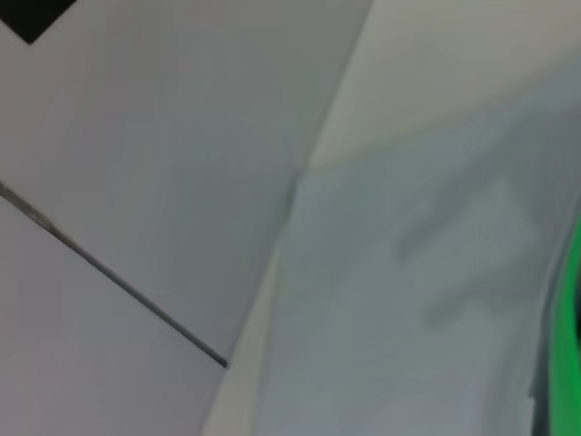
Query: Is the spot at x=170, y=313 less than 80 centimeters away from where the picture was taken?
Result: yep
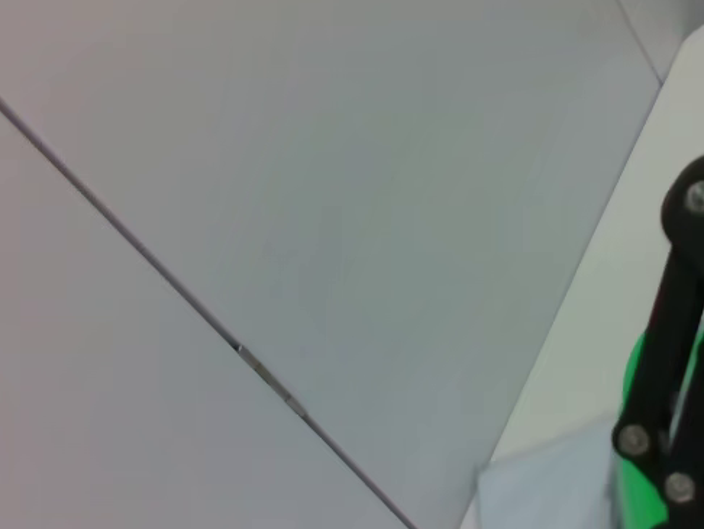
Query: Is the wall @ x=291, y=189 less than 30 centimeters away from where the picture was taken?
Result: nope
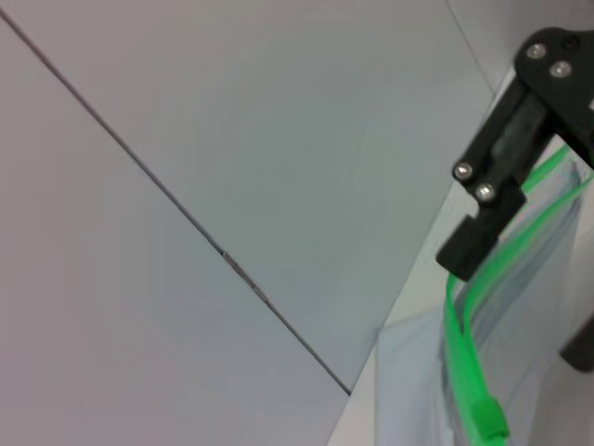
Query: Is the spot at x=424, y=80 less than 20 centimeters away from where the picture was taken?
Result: nope
